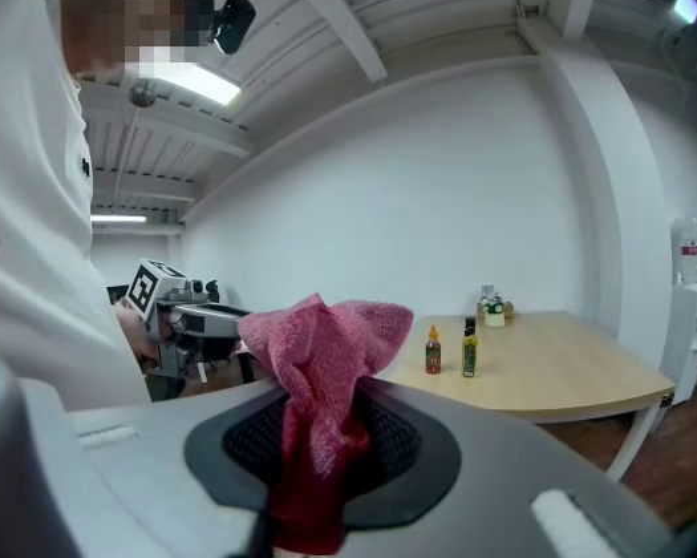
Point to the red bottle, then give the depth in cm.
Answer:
[433, 352], 67.8 cm

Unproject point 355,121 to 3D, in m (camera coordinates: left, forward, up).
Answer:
(-0.088, 1.521, 1.394)

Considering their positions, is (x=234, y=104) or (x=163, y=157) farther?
(x=163, y=157)

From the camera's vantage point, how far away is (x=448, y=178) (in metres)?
1.27

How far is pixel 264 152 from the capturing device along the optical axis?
6.354 ft

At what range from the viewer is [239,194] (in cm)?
235.7

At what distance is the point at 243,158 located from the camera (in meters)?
2.12

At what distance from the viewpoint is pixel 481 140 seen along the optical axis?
1118 millimetres

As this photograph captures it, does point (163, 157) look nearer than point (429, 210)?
No

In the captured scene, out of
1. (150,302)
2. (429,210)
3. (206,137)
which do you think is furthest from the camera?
(206,137)

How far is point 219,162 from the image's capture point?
2.41 m

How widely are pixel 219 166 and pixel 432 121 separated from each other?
2.85 m

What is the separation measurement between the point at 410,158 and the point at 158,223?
5.30 meters

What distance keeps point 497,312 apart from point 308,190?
1.79 metres

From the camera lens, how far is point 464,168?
1.21 m

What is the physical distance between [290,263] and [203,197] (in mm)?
2254

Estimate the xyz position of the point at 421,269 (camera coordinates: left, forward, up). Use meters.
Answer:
(-0.533, 1.439, 0.072)

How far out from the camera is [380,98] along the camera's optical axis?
1386mm
